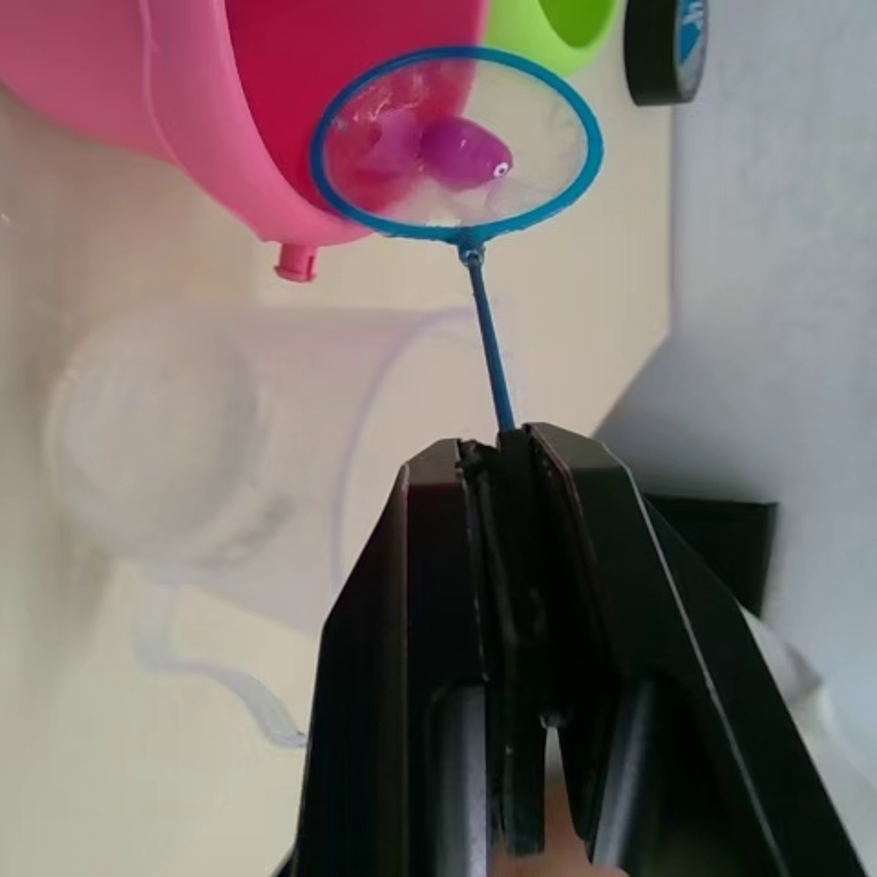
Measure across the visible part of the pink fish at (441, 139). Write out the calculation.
True size ~ 1.5 cm
Endpoints: (433, 177), (447, 117)
Size in the image = sqrt((447 - 433)**2 + (177 - 117)**2) = 62 px
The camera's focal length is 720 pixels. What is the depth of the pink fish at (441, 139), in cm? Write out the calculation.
Distance = focal length * true size / size in the image = 720 * 1.5 / 62 = 17.4 cm
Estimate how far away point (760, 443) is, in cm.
83.4
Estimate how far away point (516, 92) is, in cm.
17.9
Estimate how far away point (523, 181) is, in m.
0.18
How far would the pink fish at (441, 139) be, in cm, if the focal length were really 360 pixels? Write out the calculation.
Distance = focal length * true size / size in the image = 360 * 1.5 / 62 = 8.7 cm
